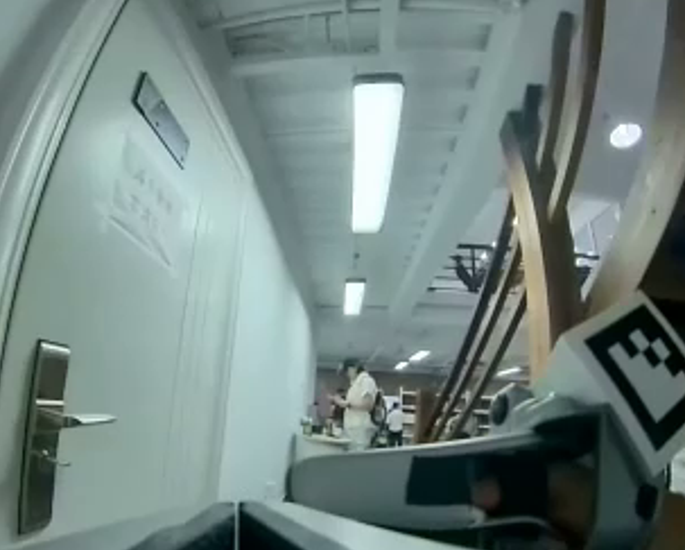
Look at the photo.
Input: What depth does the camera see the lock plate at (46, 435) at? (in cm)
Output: 36.5 cm
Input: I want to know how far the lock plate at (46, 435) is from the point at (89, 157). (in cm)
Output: 52.4 cm
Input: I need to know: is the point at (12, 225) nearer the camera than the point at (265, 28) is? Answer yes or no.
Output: yes
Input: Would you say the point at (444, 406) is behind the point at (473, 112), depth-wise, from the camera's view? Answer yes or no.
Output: yes
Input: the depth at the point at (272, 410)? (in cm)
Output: 217.0 cm
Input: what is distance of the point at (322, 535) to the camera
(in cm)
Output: 7.4 cm
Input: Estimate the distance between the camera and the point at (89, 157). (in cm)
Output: 52.9 cm
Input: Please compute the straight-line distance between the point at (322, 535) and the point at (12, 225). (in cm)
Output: 55.4 cm
